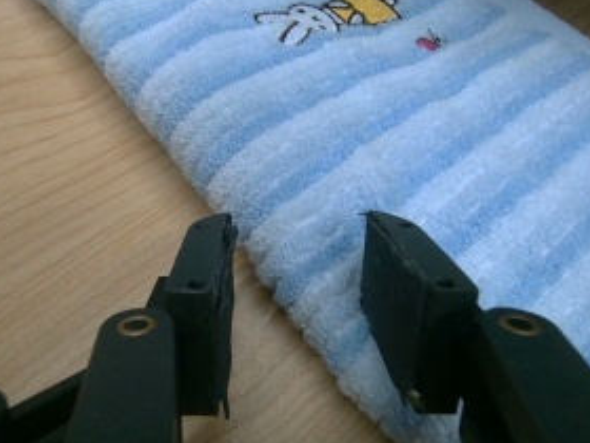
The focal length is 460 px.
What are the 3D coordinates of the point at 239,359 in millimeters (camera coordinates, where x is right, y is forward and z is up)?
(-13, 107, -33)

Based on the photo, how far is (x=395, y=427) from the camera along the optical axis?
0.087 metres

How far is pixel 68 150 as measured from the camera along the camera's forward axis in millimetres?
132

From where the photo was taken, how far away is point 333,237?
0.100 metres

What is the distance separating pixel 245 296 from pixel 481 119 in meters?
0.086

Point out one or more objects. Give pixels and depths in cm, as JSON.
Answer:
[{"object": "towel", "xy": [392, 131], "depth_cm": 12.2}]

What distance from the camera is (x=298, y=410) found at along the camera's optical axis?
0.338 ft

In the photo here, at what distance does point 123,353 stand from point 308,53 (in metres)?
0.114

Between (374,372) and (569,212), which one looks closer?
(374,372)

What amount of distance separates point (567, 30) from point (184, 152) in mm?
147

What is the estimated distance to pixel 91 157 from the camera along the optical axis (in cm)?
13.2

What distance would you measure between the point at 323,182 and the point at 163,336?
0.054 meters

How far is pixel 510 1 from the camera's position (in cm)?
18.1

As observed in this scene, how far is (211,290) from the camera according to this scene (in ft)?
0.231

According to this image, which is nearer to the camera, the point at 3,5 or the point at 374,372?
the point at 374,372

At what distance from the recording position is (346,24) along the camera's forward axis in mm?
160

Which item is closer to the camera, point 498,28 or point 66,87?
point 66,87

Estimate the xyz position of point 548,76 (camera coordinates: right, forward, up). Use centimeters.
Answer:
(8.4, 16.0, 4.8)
